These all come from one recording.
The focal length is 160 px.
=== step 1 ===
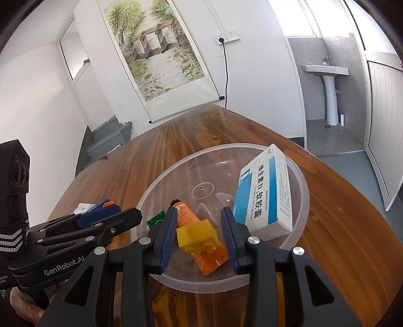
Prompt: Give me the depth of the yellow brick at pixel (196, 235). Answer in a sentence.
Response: That's 125 millimetres.

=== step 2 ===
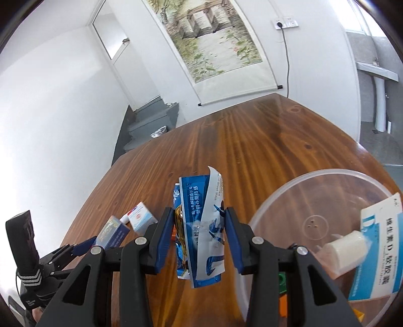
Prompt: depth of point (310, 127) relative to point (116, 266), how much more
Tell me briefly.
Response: 236 millimetres.

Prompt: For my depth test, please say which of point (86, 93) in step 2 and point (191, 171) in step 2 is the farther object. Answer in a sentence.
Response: Point (86, 93) in step 2 is farther.

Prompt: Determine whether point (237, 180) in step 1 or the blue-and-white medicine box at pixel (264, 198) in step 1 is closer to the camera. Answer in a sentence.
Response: The blue-and-white medicine box at pixel (264, 198) in step 1 is closer to the camera.

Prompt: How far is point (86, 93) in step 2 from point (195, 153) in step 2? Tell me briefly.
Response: Looks like 1859 millimetres.

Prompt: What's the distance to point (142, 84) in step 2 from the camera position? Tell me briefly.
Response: Roughly 1579 millimetres.

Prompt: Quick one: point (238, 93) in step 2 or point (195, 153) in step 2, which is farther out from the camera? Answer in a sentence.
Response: Point (238, 93) in step 2, it's more distant.

